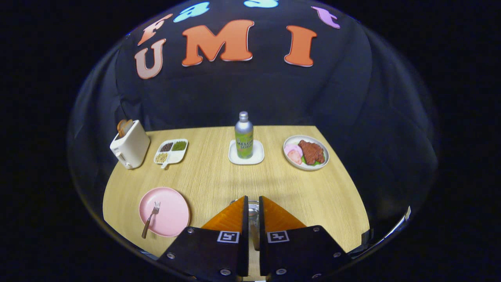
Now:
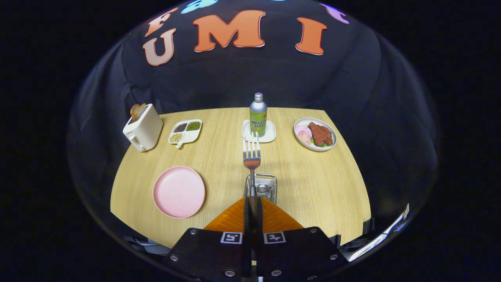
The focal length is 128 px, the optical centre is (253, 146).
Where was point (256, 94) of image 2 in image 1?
[241, 114]
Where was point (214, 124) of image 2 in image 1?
[200, 145]
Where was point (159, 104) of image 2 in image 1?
[148, 119]
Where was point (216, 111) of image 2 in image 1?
[203, 129]
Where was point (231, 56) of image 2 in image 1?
[218, 71]
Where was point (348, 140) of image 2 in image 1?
[342, 154]
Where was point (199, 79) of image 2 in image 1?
[187, 95]
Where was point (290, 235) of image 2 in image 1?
on the gripper
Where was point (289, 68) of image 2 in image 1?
[277, 83]
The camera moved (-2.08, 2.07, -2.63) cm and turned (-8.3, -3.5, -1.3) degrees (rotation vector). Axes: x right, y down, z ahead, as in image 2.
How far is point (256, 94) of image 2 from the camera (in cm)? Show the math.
In image 1: (241, 114)
Lens distortion: too large to triangulate
Depth by eye ≈ 37.0 cm
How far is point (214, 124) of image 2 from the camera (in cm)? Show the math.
In image 1: (200, 145)
Lens distortion: small
Corrected for the turn = (200, 145) rotated by (8.3, 3.5, 1.3) degrees = (209, 125)
Disparity in x = 209 − 214 = -5 px, too small to triangulate
Depth by eye ≈ 58.1 cm
